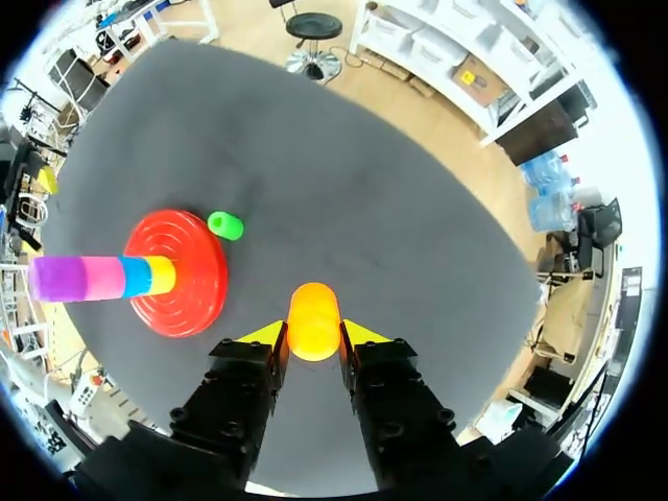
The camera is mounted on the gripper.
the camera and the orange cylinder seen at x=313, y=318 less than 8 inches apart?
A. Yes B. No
A.
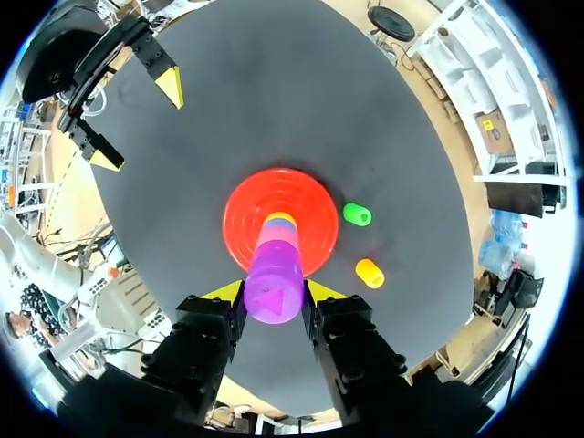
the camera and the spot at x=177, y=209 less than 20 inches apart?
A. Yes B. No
A.
